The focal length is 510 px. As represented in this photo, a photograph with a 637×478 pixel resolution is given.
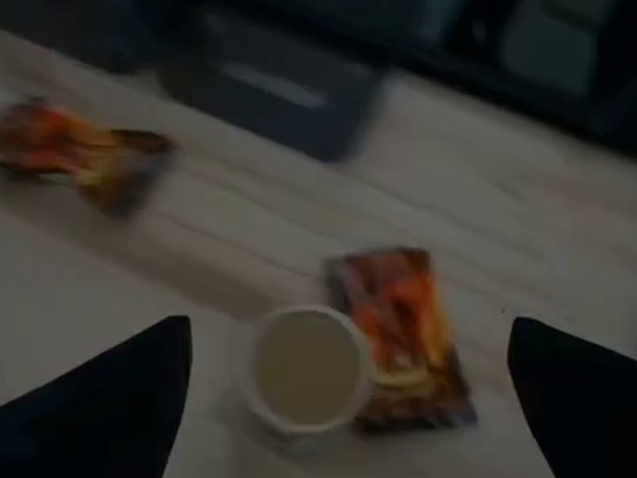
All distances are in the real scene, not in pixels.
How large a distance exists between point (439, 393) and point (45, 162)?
1.048 feet

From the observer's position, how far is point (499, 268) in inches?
14.97

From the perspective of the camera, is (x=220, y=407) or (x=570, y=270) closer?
(x=220, y=407)

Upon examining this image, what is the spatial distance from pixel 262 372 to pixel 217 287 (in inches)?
5.58

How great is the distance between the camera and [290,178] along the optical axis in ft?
1.315

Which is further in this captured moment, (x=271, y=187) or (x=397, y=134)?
(x=397, y=134)

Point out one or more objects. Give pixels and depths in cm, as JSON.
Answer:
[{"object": "tan lid", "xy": [306, 368], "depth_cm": 22.4}, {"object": "orange packet", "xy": [407, 338], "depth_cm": 33.6}]

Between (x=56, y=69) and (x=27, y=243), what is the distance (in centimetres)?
16.8

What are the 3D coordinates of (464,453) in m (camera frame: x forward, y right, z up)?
(0.317, 0.092, -0.135)

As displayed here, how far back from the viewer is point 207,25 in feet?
1.521

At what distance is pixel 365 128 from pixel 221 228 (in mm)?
150

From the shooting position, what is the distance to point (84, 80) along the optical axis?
42.8 centimetres

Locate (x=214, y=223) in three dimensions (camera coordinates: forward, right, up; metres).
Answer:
(0.376, -0.077, 0.011)

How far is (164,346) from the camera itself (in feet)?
0.289

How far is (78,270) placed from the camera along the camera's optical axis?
1.146 feet

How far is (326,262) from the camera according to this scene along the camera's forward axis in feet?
1.214

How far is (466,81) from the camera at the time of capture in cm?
45.2

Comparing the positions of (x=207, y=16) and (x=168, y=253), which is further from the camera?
(x=207, y=16)
